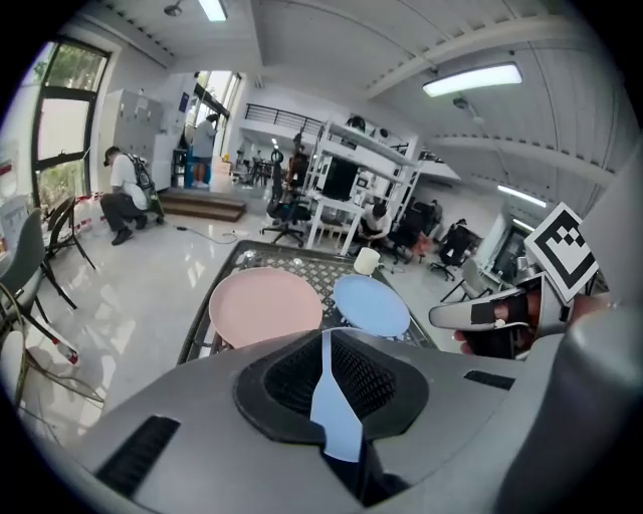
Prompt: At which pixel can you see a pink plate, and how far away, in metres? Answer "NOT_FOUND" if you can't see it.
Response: (264, 307), 0.34 m

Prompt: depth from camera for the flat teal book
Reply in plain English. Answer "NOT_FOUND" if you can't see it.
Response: NOT_FOUND

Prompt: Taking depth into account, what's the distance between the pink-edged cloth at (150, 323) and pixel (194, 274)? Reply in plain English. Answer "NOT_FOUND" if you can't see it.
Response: NOT_FOUND

